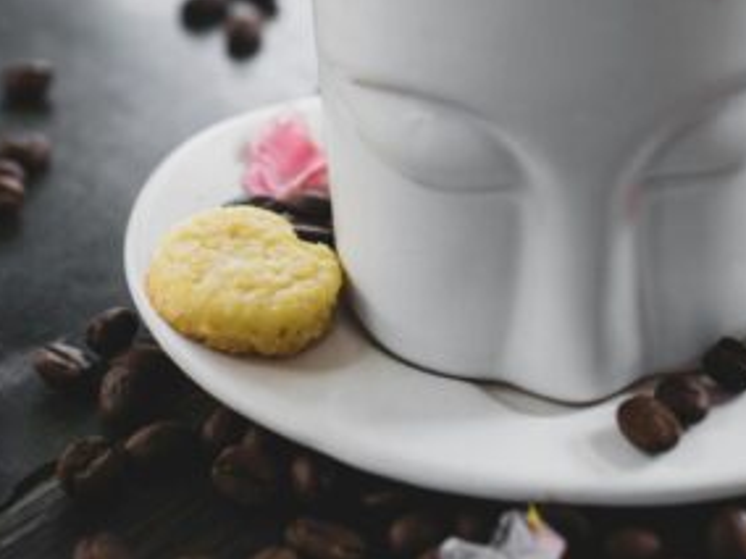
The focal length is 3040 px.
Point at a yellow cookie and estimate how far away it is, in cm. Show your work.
Location: (245, 282)
Edges: (148, 266), (337, 303)
Span in pixels = √((337 - 148)² + (303 - 266)²) = 193 px
Actual span ≈ 3.2 cm
Distance = focal length · actual span / span in pixels = 3040 · 3.2 / 193 = 50.4 cm
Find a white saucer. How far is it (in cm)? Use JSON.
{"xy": [584, 444], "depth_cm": 48.1}
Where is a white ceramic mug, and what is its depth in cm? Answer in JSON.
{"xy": [623, 87], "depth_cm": 46.1}
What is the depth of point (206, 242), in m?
0.515
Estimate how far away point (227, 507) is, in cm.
48.7
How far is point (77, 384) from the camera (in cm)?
51.6
